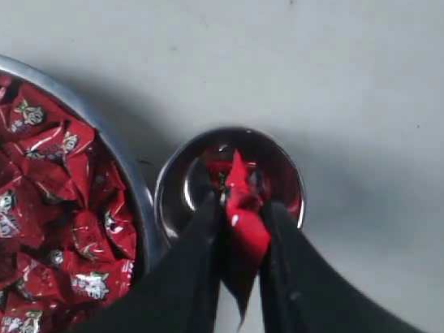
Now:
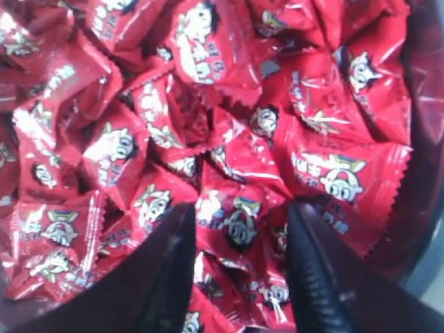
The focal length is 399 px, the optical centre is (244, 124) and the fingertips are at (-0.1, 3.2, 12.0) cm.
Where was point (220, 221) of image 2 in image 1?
[17, 328]
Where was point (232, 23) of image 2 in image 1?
[25, 202]
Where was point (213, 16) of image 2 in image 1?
[12, 199]
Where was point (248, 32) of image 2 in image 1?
[36, 204]
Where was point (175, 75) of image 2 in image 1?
out of view
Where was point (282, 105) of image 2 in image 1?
[66, 246]
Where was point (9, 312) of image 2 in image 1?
out of view
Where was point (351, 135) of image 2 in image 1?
[104, 258]
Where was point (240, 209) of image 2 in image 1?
[30, 317]
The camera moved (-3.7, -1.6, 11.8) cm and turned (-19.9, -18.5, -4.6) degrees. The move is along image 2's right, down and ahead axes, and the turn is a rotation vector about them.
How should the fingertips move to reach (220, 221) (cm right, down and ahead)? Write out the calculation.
In image 1: (17, 328)
Lens distortion: small
Without the rotation = (17, 328) rotated by (19.9, 18.5, 4.6) degrees = (171, 151)
Shift in y = 151 - 221 = -70 px
Pixels from centre = 151 - 124 = 27 px
Depth = (focal length * move down - pixels from centre * move ahead) / shift = (399 * (-1.6) - 27 * 11.8) / (-70) = (-638.4 - 318.6) / (-70) = -957 / (-70) = 13.7 cm
Right of the camera = (x - centre x) * depth / focal length = (220 - 244) * 13.7 / 399 = -0.8 cm
Down from the camera = (y - centre y) * depth / focal length = (221 - 124) * 13.7 / 399 = 3.3 cm
Offset = (right, down, depth) - fingertips = (-0.8, 3.3, 13.7) - (-0.1, 3.2, 12.0) = (-0.7, 0.1, 1.7) cm
If I closed now, would that point be between the fingertips? no
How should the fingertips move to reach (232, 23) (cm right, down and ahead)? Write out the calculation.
In image 1: (25, 202)
Lens distortion: small
Without the rotation = (25, 202) rotated by (19.9, 18.5, 4.6) degrees = (173, 49)
Shift in x = 173 - 232 = -59 px
Pixels from centre = 173 - 244 = -71 px
Depth = (focal length * move right - pixels from centre * move ahead) / shift = (399 * (-3.7) - (-71) * 11.8) / (-59) = (-1476.3 - (-837.8)) / (-59) = -638.5 / (-59) = 10.8 cm
Right of the camera = (x - centre x) * depth / focal length = (232 - 244) * 10.8 / 399 = -0.3 cm
Down from the camera = (y - centre y) * depth / focal length = (23 - 124) * 10.8 / 399 = -2.7 cm
Offset = (right, down, depth) - fingertips = (-0.3, -2.7, 10.8) - (-0.1, 3.2, 12.0) = (-0.2, -5.9, -1.2) cm
If I closed now, would that point be between the fingertips? no
